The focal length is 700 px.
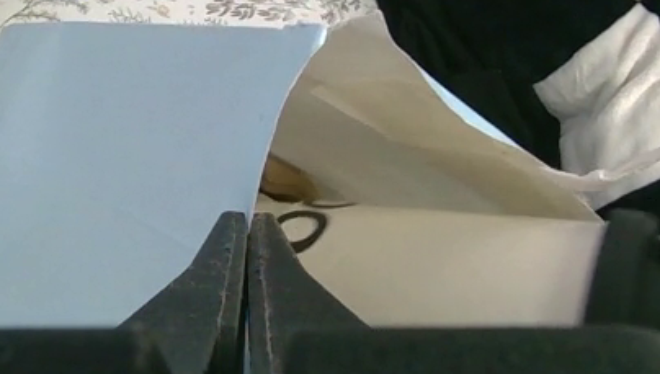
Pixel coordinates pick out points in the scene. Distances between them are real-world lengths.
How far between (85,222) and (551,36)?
19.94 inches

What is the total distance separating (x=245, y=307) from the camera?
0.339 ft

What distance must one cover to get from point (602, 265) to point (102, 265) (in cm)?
12.4

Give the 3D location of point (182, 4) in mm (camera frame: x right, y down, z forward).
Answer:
(-121, -149, 556)

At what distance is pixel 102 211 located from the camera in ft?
0.624

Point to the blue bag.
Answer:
(107, 155)

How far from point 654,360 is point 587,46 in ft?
1.992

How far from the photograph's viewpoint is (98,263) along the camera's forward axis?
0.188 metres

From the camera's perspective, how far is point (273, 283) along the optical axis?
10.3 cm

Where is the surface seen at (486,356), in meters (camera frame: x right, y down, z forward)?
(0.007, 0.008, 0.036)

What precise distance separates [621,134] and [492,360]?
0.603 metres

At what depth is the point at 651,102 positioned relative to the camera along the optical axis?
583 millimetres

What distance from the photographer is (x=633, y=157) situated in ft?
1.929

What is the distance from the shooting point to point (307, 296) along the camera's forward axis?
0.321 ft

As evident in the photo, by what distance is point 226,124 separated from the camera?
16.0cm
